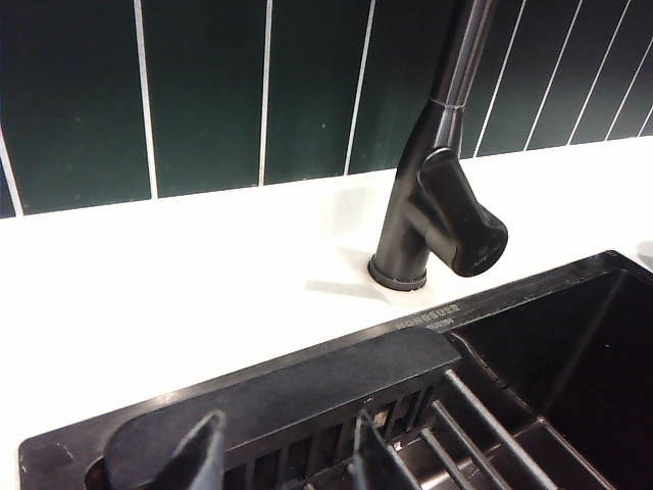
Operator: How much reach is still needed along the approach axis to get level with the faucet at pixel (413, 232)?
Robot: ~22.8 centimetres
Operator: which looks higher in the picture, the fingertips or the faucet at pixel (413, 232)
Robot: the faucet at pixel (413, 232)
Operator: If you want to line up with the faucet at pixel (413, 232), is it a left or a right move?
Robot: right
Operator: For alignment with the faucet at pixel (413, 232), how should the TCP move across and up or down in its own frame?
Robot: right by 6.3 centimetres; down by 7.1 centimetres
